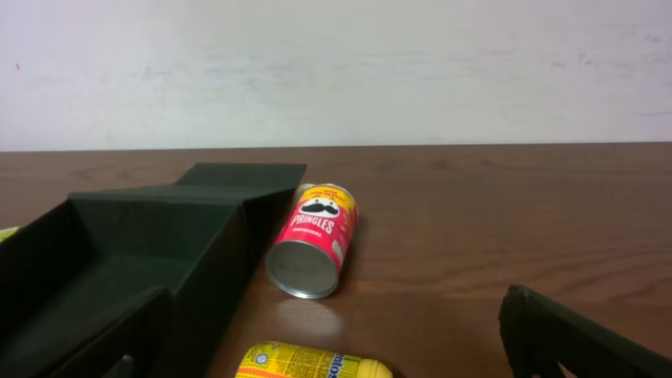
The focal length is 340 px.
1. What is the current distance between the fingertips and the container located at x=307, y=253?
roughly 20 cm
